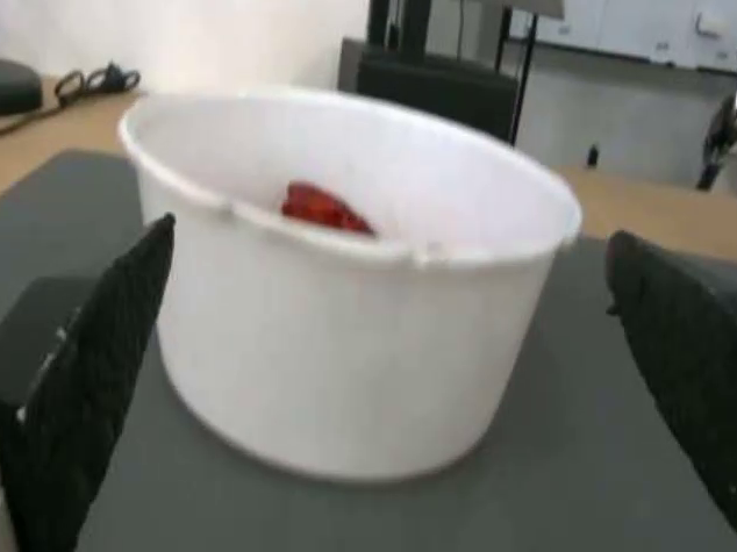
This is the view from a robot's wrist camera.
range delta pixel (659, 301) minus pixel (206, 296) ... -13.0 cm
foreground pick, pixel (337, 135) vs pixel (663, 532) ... Pixel (663, 532)
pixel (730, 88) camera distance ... 310.3 cm
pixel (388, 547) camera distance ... 23.8 cm
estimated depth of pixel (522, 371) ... 36.5 cm
